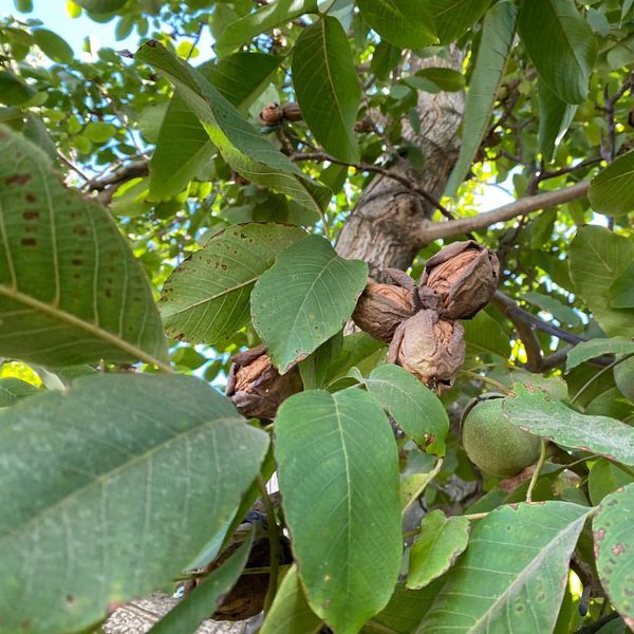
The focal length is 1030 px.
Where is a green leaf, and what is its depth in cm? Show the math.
Position in the image: (235, 131)
Edge pixels: (144, 44), (319, 209)
Apparent size = sqrt((319 - 144)^2 + (209 - 44)^2) = 241 px
Real size: about 13.0 cm
Depth = focal length * real size / apparent size = 1030 * 13.0 / 241 = 55.6 cm
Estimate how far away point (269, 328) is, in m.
0.556
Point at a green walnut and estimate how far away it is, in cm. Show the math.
Position in the image: (498, 441)
Edge pixels: (468, 413), (524, 467)
Apparent size = sqrt((524 - 468)^2 + (467 - 413)^2) = 78 px
Real size: about 4.6 cm
Depth = focal length * real size / apparent size = 1030 * 4.6 / 78 = 60.7 cm
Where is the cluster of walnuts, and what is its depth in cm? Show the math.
Position in the image: (430, 311)
Edge pixels: (388, 361), (487, 248)
Apparent size = sqrt((487 - 388)^2 + (361 - 248)^2) = 150 px
Real size: about 9.0 cm
Depth = focal length * real size / apparent size = 1030 * 9.0 / 150 = 61.8 cm
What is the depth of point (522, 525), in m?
0.475
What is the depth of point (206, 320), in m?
0.618
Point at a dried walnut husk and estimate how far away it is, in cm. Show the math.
Position in the image: (429, 348)
Edge pixels: (402, 323), (457, 373)
Apparent size = sqrt((457 - 402)^2 + (373 - 323)^2) = 74 px
Real size: about 4.2 cm
Depth = focal length * real size / apparent size = 1030 * 4.2 / 74 = 58.5 cm
